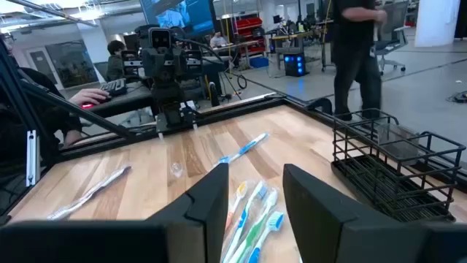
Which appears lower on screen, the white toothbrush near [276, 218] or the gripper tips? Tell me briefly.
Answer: The white toothbrush near [276, 218] is lower in the picture.
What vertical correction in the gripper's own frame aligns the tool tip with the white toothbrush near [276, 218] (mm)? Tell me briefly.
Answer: It's 171 mm down in the gripper's frame.
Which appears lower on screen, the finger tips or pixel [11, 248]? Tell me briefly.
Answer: Pixel [11, 248] is lower in the image.
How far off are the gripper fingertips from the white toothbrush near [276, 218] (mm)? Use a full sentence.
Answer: Distance from the claw tips to the white toothbrush near [276, 218] is estimated at 244 mm.
